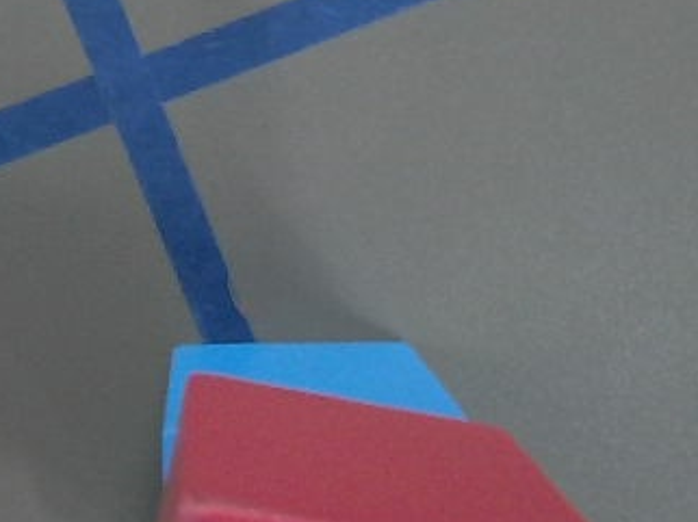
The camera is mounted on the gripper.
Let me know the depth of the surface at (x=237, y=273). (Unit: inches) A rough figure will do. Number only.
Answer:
8
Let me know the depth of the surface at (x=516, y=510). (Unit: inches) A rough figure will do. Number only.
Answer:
5
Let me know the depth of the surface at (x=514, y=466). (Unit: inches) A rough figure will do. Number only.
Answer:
6
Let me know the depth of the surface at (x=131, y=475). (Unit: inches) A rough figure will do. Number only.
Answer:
8
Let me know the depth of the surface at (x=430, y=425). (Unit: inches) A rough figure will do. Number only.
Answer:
6
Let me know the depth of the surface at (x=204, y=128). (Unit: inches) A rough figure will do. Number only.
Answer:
8
